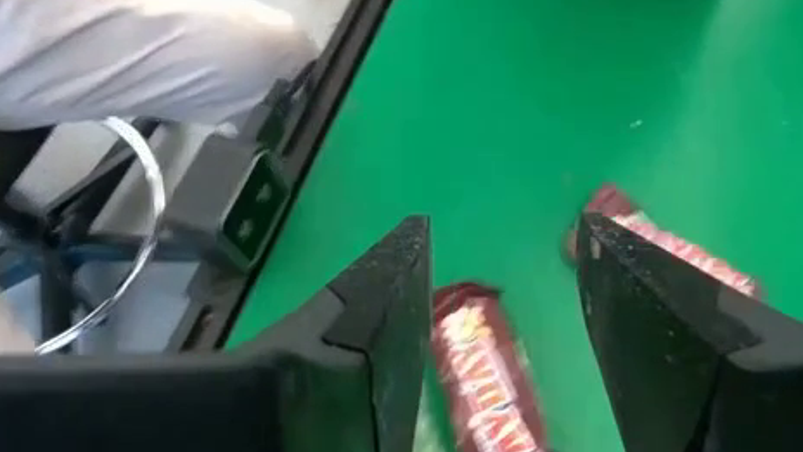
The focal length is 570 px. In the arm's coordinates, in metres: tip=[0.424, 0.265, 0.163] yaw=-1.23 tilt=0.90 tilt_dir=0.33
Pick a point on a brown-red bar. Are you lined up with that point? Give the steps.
Brown-red bar: at (485, 380)
Where the gripper would land, going straight down: (468, 373)
Gap right in the image ≈ 0.007 m
Gap up in the image ≈ -0.002 m
Image right, in the arm's axes = (cos(yaw), sin(yaw)) = (cos(-1.23), sin(-1.23)) = (0.334, -0.942)
Image up, in the arm's axes = (-sin(yaw), cos(yaw)) = (0.942, 0.334)
Move = gap right * image right + gap up * image up = 0.007 * (0.334, -0.942) + (-0.002) * (0.942, 0.334) = (0.000, -0.007) m
Target = tip + move = (0.424, 0.265) + (0.000, -0.007) = (0.424, 0.258) m
Length of the move = sqrt(0.000^2 + (-0.007)^2) = 0.007 m
Lined up (within 0.02 m)? 0.007 < 0.02, so yes
